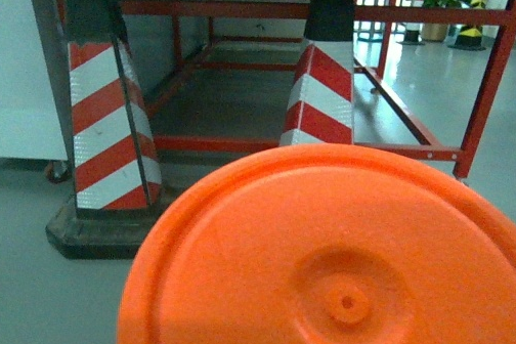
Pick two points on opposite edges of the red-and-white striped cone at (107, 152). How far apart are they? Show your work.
Actual size ≈ 59.4 cm
Endpoints: (100, 257), (119, 8)
Size in the image = √((119 − 100)² + (257 − 8)²) = 250 px
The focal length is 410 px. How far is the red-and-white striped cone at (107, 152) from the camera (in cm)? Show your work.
Depth = focal length × actual size / size in the image = 410 × 59.4 / 250 = 97.4 cm
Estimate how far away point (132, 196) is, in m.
1.057
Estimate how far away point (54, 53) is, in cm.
120.7
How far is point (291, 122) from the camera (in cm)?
103.5
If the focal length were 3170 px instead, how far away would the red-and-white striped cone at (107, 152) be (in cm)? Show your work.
Depth = focal length × actual size / size in the image = 3170 × 59.4 / 250 = 753.2 cm
